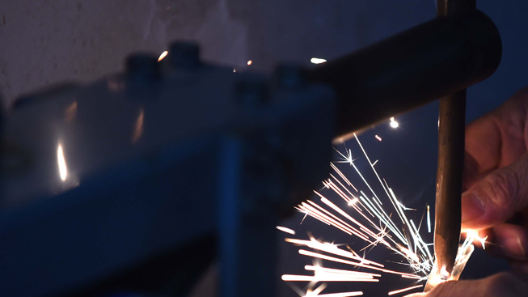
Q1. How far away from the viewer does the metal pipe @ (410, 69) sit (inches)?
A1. 22.3 in.

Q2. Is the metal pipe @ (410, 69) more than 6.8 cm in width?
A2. No.

